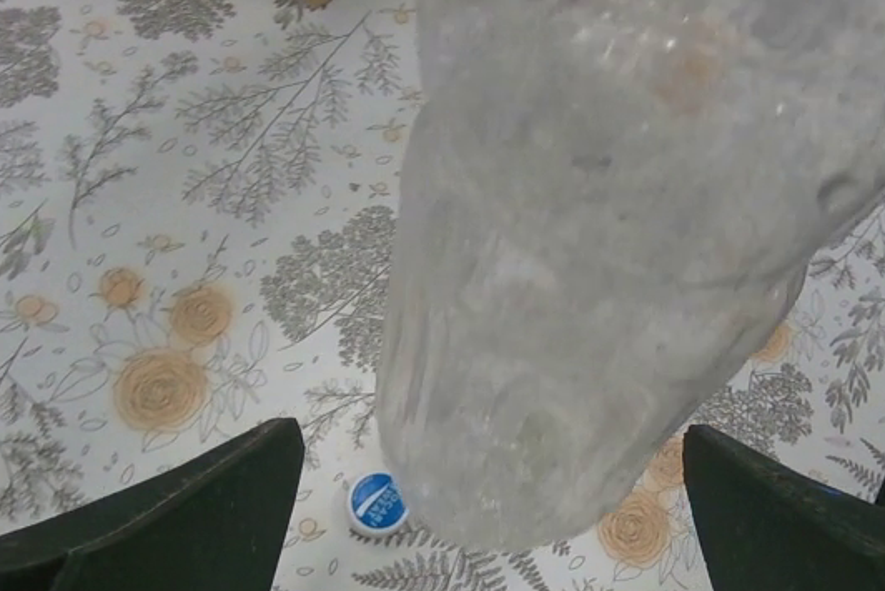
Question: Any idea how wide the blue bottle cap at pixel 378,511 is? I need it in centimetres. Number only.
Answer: 2.4

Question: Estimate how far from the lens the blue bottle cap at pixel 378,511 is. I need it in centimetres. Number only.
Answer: 29.1

